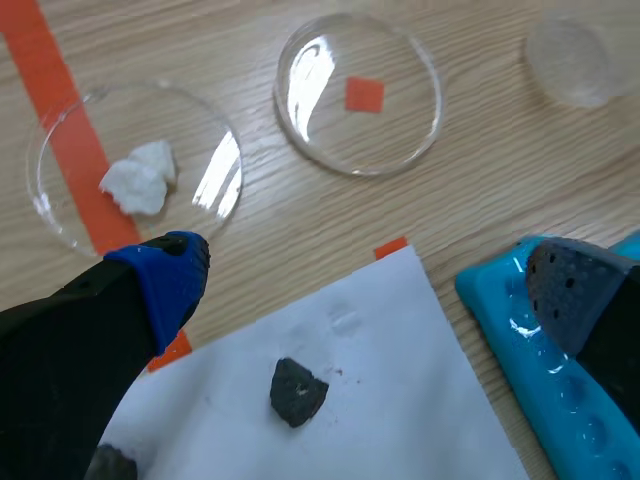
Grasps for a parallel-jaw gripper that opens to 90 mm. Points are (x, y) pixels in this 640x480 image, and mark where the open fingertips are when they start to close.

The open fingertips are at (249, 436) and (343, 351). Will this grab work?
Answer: Yes

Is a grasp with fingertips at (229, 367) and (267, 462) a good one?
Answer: No

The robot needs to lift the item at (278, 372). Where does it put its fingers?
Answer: [[253, 424], [336, 356]]

